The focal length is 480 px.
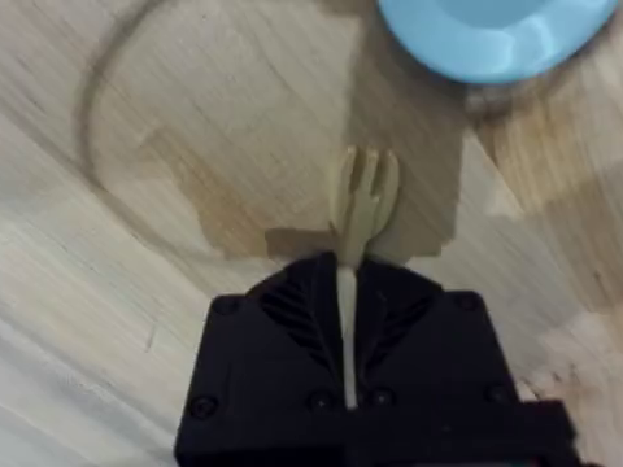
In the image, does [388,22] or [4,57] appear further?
[4,57]

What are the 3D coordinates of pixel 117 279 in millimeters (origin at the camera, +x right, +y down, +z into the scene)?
(-87, 21, 219)

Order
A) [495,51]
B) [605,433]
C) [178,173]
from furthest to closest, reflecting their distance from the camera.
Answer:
[605,433], [178,173], [495,51]

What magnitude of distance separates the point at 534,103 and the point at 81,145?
169 mm

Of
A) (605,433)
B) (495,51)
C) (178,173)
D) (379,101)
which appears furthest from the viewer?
(605,433)

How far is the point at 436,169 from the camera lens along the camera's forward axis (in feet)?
0.59

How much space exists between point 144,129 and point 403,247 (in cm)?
11.2

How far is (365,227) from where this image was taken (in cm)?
20.2

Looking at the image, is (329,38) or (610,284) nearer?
(329,38)

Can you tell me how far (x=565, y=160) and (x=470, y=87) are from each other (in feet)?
0.16

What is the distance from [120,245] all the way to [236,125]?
0.08 m

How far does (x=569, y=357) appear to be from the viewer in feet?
0.74

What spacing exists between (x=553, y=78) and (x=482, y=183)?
0.04m

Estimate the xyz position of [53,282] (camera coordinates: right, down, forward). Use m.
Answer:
(-0.115, 0.022, 0.222)

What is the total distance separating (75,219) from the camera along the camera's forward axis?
0.20 metres

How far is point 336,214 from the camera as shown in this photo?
19.8cm

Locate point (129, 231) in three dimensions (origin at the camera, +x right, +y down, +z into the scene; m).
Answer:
(-0.076, -0.001, 0.206)

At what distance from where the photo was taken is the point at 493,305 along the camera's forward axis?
8.39 inches

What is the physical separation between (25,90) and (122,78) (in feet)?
0.12

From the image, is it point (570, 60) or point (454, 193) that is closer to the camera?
point (570, 60)

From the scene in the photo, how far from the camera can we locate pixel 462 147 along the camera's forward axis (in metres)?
0.17

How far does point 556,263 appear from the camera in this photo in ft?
0.65

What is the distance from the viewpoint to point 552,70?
157mm
